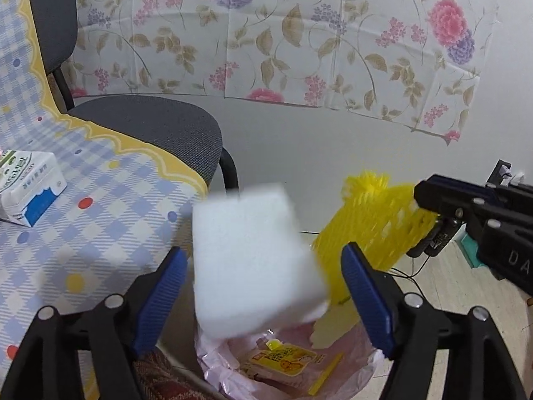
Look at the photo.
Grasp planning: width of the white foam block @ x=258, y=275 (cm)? about 6.8 centimetres
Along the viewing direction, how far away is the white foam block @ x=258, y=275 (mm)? about 132 millimetres
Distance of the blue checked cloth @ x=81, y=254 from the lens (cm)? about 15.1 centimetres
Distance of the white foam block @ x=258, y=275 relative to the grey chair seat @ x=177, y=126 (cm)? about 22.4 centimetres
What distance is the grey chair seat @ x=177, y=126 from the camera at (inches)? about 11.5 inches
